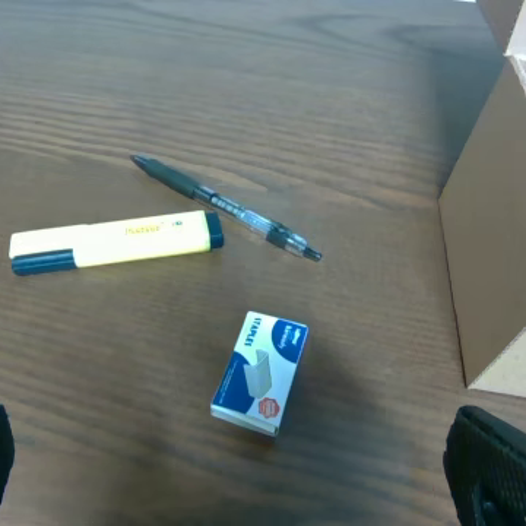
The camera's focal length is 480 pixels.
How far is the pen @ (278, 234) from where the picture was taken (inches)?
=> 11.0 inches
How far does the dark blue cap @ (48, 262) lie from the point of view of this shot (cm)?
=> 25.6 centimetres
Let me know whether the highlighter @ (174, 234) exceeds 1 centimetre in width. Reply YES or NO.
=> YES
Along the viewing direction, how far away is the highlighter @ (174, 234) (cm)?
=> 26.7 centimetres
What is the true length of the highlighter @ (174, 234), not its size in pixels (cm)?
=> 11.6 centimetres
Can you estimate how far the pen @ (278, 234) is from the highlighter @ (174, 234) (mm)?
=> 61 millimetres
